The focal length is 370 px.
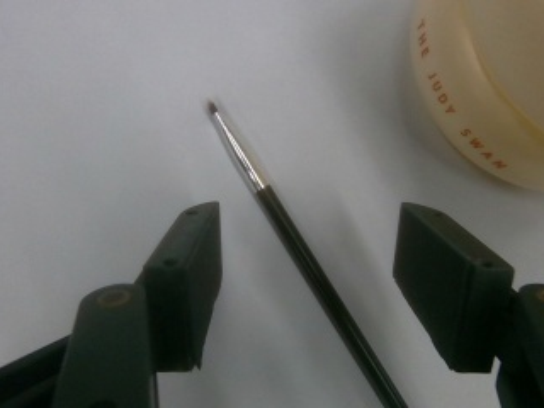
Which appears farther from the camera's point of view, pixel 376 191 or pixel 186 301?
pixel 376 191

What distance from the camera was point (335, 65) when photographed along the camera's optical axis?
0.451 feet

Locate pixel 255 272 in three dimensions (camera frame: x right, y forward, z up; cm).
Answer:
(-0.6, 12.9, -2.4)

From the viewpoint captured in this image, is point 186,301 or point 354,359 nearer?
point 186,301

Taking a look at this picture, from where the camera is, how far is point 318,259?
13.0cm

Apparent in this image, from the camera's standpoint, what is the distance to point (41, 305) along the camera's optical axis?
0.408 ft

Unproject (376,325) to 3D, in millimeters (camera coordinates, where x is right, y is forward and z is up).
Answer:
(37, 129, -43)

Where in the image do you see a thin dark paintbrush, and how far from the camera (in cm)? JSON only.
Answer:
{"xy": [298, 247], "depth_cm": 12.9}

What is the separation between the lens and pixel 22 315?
124mm

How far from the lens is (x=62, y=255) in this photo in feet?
0.415

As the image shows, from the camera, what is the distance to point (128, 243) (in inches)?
5.04

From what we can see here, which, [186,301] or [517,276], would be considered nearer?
[186,301]

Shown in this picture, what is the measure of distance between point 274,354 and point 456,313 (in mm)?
72

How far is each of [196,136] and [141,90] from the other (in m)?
0.026

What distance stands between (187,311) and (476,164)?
0.354ft

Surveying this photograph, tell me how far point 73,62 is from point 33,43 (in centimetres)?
1.6

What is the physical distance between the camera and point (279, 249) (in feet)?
0.426

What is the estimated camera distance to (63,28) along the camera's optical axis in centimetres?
13.4
